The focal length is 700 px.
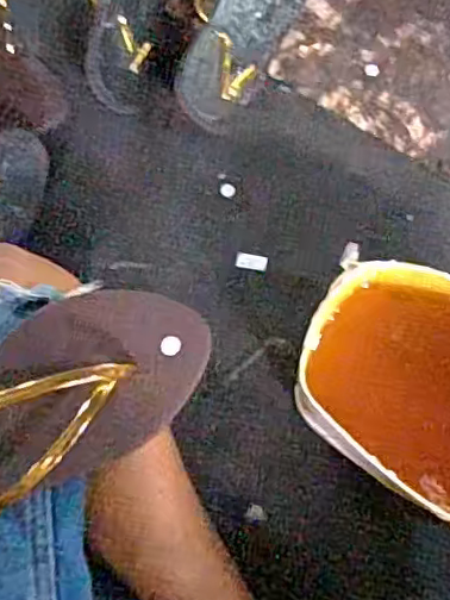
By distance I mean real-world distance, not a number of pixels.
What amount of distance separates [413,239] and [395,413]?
176mm

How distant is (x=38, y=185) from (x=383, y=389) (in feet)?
1.073

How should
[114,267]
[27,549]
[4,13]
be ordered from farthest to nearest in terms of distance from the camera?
1. [4,13]
2. [114,267]
3. [27,549]

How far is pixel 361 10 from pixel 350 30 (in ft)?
0.083

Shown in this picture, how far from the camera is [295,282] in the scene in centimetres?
58.2

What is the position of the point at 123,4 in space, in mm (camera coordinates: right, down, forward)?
(-91, -263, 608)

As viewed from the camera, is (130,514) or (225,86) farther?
(225,86)

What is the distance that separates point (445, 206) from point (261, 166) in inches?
6.46

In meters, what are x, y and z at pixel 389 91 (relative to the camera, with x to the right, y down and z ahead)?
(0.152, -0.193, 0.624)

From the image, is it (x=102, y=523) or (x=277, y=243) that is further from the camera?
(x=277, y=243)

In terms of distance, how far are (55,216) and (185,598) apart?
30.7cm

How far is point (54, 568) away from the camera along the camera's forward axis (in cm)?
43.0

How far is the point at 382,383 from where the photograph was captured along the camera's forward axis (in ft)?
1.533

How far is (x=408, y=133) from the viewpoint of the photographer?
61.1 centimetres

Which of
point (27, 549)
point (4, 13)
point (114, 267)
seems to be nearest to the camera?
point (27, 549)

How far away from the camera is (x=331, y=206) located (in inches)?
23.50

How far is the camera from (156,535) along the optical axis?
18.12 inches

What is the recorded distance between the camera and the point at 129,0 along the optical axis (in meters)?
0.615

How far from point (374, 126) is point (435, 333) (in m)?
0.237

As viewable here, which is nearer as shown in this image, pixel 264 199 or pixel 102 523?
pixel 102 523

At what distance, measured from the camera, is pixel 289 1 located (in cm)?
64.5

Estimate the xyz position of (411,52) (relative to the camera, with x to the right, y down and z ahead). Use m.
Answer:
(0.176, -0.233, 0.632)

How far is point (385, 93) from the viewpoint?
24.60 inches
